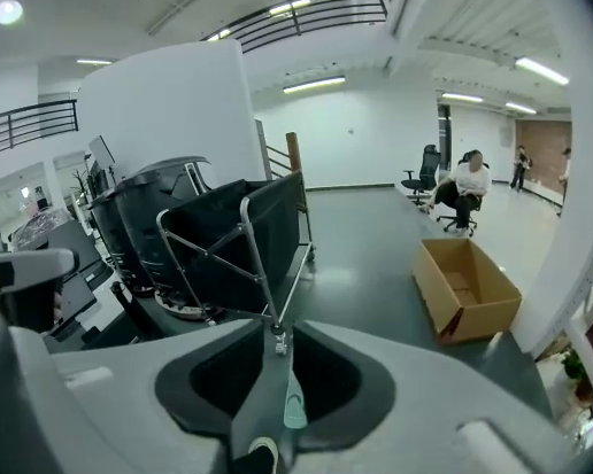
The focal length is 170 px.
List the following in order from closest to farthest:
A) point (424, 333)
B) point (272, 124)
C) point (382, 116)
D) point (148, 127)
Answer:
1. point (424, 333)
2. point (148, 127)
3. point (382, 116)
4. point (272, 124)

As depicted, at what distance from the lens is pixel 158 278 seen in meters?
0.947

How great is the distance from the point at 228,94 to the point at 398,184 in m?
3.638

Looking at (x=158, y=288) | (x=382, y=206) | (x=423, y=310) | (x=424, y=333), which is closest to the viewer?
(x=424, y=333)

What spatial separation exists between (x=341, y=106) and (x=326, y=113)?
13.23 inches

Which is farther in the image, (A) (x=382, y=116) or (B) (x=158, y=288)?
(A) (x=382, y=116)

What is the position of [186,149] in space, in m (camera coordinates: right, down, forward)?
(-0.976, -0.796, 1.281)

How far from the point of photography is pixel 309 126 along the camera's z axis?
3.349m

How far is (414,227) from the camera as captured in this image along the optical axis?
1868 mm

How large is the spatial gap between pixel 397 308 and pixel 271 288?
78.4 cm

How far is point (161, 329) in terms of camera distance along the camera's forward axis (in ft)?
2.515

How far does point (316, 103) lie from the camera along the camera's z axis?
10.150 ft

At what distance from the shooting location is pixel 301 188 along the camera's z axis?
47.74 inches

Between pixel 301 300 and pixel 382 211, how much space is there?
1.902 m

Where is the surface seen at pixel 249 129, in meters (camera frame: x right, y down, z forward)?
(-0.349, -0.850, 1.193)

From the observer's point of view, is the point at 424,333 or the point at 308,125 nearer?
the point at 424,333

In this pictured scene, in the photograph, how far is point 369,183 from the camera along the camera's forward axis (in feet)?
11.891

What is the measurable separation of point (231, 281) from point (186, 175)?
690 millimetres

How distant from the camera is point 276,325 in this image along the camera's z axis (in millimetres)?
777

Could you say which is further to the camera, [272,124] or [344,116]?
[272,124]

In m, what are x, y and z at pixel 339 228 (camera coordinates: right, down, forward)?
(0.512, -0.094, 2.048)

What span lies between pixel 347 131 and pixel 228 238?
3678mm

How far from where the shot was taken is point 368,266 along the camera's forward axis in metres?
1.371
